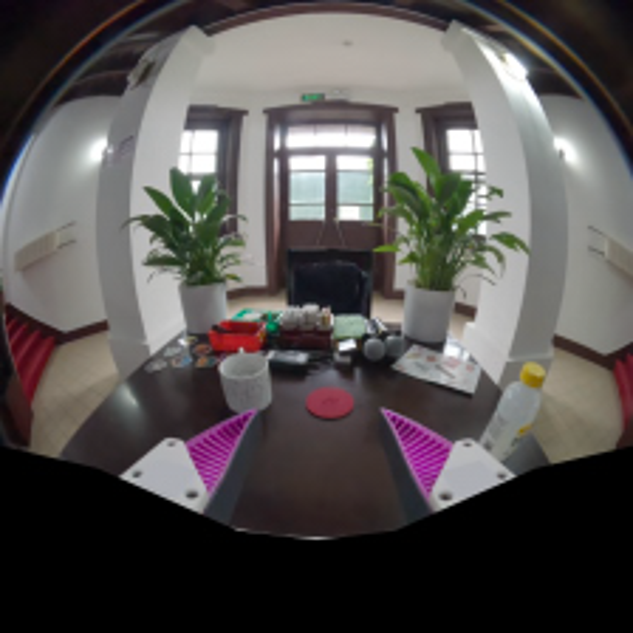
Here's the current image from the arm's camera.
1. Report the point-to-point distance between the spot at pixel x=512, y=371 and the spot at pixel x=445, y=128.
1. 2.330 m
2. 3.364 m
2
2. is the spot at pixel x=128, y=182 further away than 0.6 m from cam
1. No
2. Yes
2
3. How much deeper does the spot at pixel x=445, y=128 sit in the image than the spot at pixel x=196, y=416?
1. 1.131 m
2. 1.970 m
2
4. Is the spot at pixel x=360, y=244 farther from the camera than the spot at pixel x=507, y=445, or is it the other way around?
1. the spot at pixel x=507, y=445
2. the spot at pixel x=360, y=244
2
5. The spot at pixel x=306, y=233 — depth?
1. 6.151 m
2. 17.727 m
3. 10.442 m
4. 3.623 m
4
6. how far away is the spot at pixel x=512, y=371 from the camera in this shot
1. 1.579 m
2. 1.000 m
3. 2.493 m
2
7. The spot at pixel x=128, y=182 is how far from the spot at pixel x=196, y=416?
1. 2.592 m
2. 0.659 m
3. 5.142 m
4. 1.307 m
4
